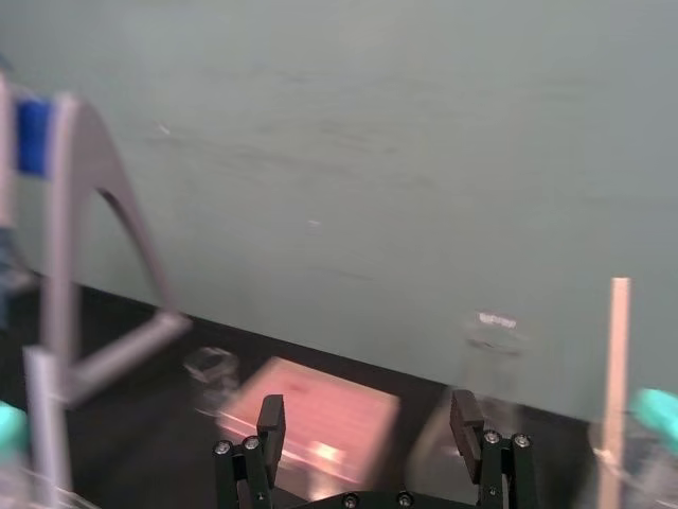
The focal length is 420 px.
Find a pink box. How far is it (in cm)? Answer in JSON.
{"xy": [340, 419], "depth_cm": 32.3}
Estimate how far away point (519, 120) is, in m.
0.558
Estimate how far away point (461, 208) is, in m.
0.629
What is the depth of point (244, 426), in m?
0.313
